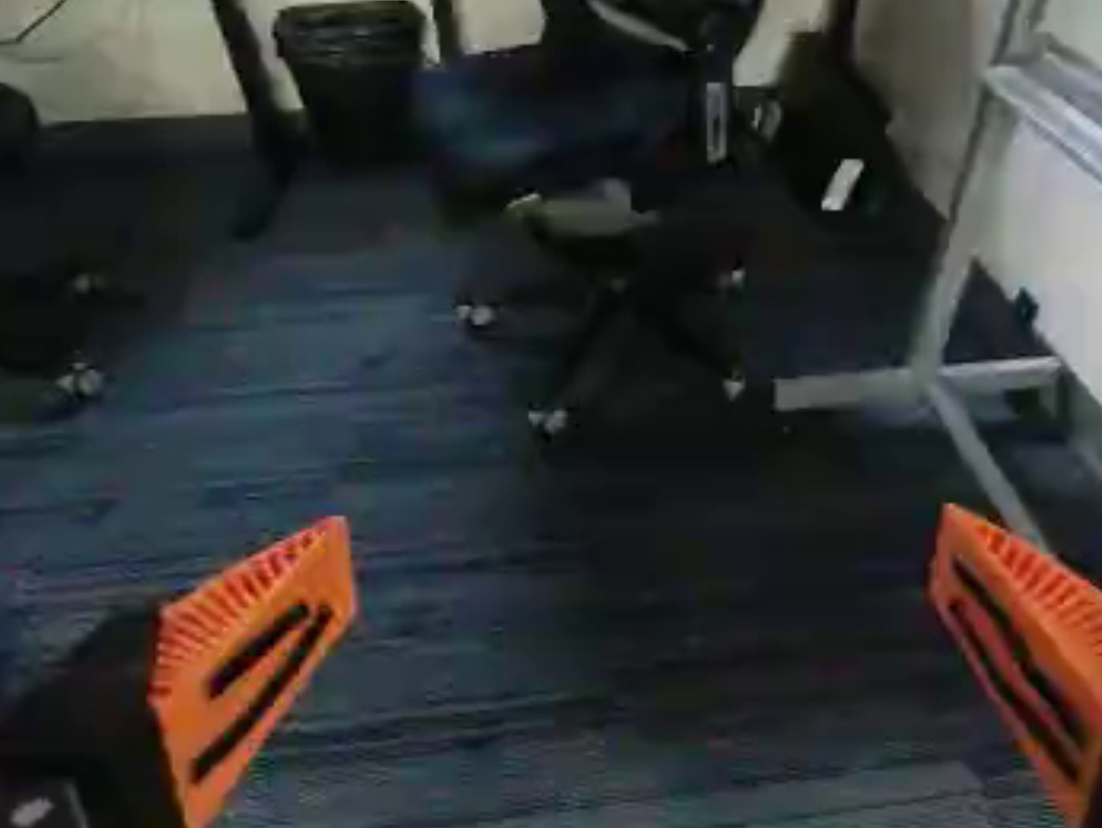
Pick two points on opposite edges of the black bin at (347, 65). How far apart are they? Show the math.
Actual size ≈ 42.8 cm
Opposite edges: (347, 4), (347, 164)
Size in the image = 164 − 4 = 160 px
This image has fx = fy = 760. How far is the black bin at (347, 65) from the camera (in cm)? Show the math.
Depth = focal length × actual size / size in the image = 760 × 42.8 / 160 = 203.3 cm
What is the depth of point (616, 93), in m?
1.246
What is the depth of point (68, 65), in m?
2.203
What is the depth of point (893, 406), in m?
1.433
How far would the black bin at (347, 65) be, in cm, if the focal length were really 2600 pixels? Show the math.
Depth = focal length × actual size / size in the image = 2600 × 42.8 / 160 = 695.5 cm
